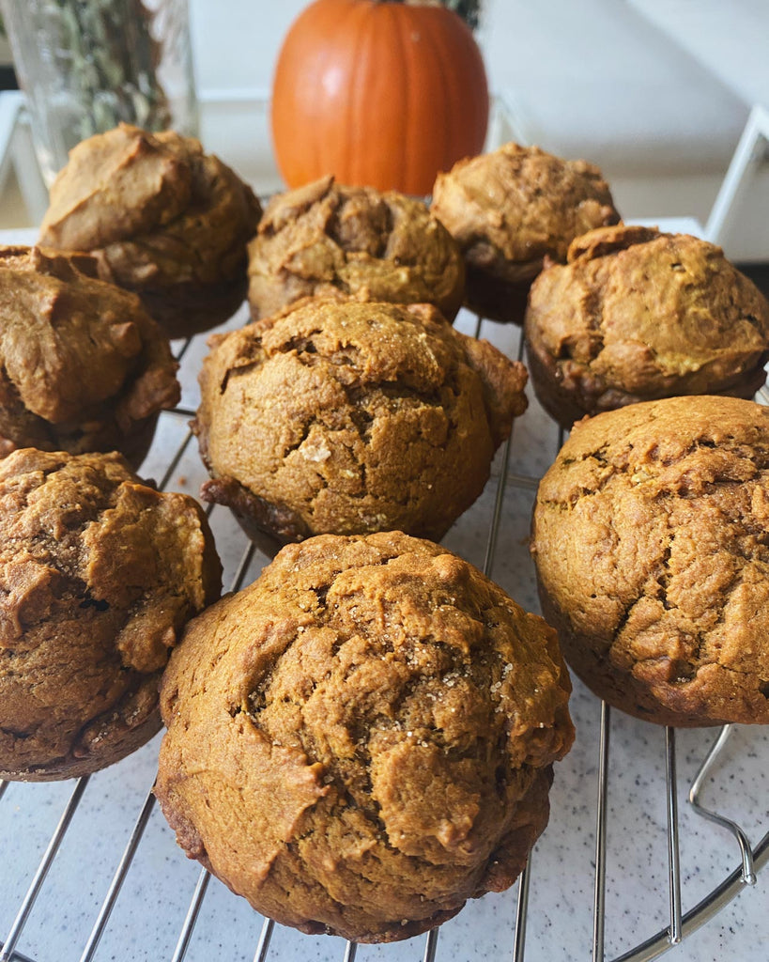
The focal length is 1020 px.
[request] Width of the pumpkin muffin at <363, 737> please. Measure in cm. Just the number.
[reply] 8.0
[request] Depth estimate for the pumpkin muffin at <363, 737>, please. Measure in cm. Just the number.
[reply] 18.7
